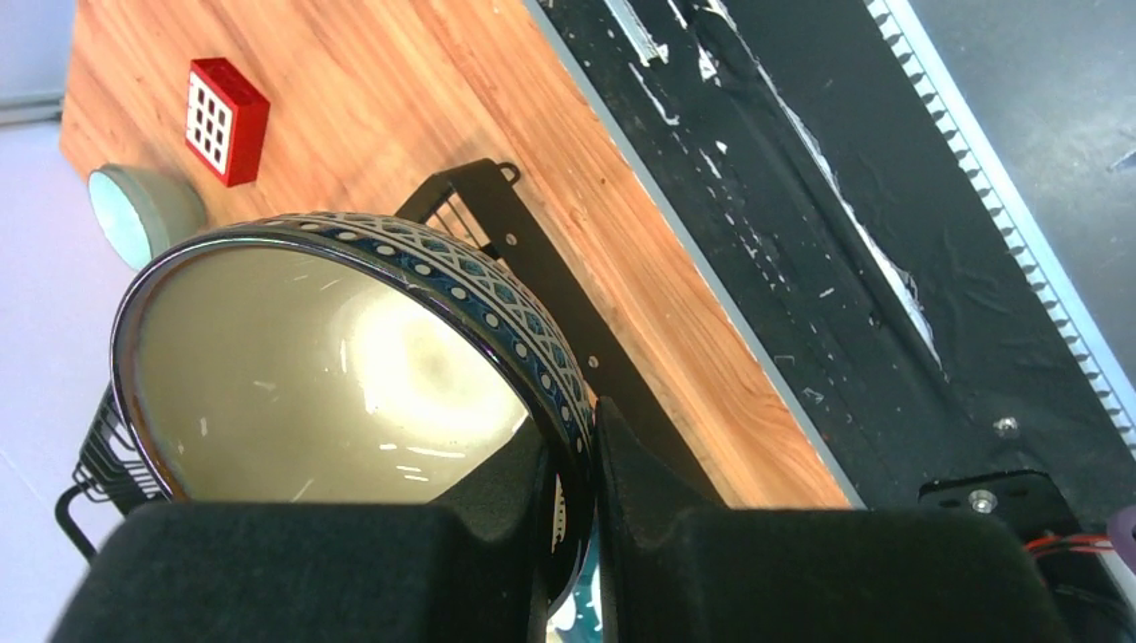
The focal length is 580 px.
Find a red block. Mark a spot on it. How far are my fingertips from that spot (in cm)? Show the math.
Where the fingertips would meet: pixel (575, 399), depth ≈ 14.9 cm
Red block: pixel (227, 117), depth ≈ 50.9 cm
Forward = object depth − fingertip depth = 50.9 − 14.9 = 36.0 cm
Right of the fingertips ≈ -31.1 cm
Down from the fingertips ≈ -20.5 cm
Straight-line distance = √(forward² + right² + down²) = √(36.0² + (-31.1)² + (-20.5)²) = 51.8 cm
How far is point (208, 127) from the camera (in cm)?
52.9
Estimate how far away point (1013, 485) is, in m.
0.326
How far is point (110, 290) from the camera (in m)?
0.761
